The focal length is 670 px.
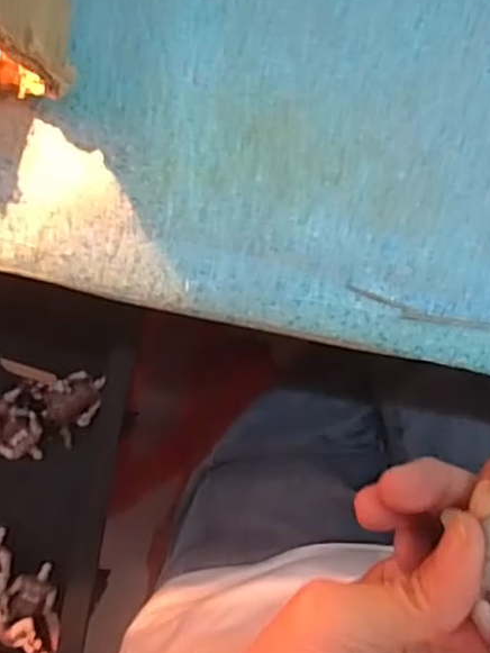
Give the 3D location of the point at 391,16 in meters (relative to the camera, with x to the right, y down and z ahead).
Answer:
(0.058, -0.122, 0.248)

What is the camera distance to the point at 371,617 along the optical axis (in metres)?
0.178

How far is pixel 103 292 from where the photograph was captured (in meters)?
0.266

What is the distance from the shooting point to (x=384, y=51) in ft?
0.817

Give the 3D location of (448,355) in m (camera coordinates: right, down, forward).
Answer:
(0.081, 0.011, 0.258)

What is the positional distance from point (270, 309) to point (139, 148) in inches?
3.08

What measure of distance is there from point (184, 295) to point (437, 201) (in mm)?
104

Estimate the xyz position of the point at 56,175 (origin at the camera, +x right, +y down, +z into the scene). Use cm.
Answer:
(-6.9, -5.8, 26.1)

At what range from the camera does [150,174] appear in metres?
0.258

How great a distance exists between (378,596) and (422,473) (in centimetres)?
3.3

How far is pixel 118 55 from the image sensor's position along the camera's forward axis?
0.256 m

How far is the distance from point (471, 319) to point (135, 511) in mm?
570

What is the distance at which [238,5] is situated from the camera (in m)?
0.252

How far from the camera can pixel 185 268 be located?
0.261m

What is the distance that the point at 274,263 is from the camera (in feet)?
0.848

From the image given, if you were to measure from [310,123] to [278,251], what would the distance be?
5.1 centimetres

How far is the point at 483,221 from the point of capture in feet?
0.827

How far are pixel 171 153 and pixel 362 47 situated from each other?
0.085 m
